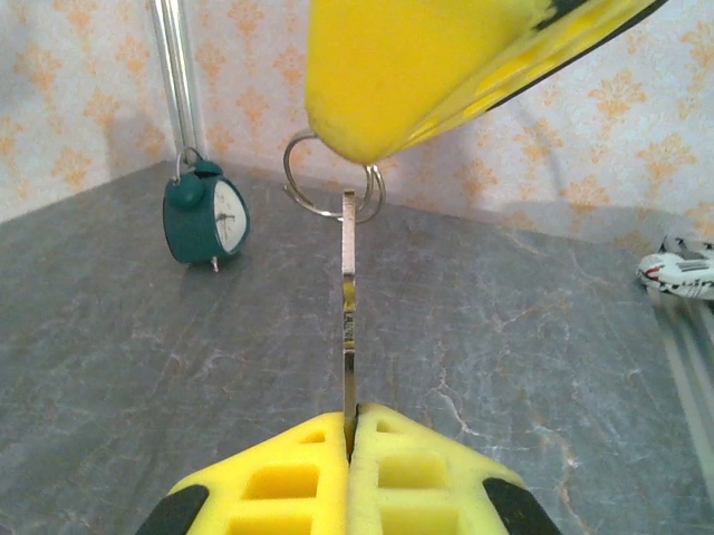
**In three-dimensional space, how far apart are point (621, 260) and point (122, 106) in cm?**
About 69.5 centimetres

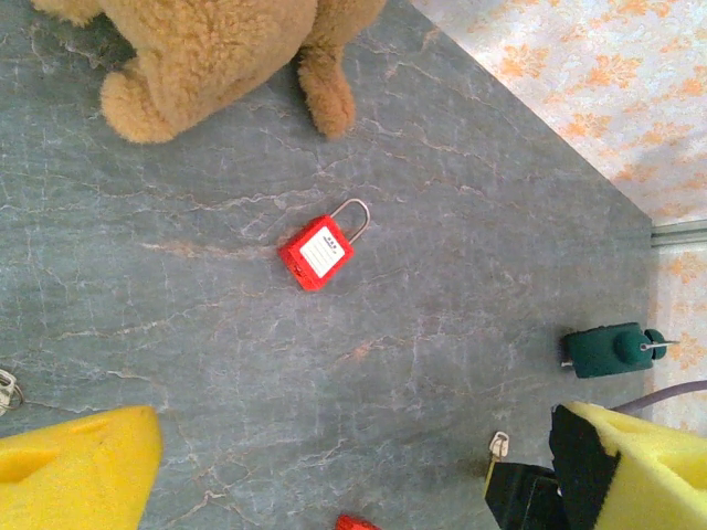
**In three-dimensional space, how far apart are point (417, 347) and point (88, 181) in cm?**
About 28.8 centimetres

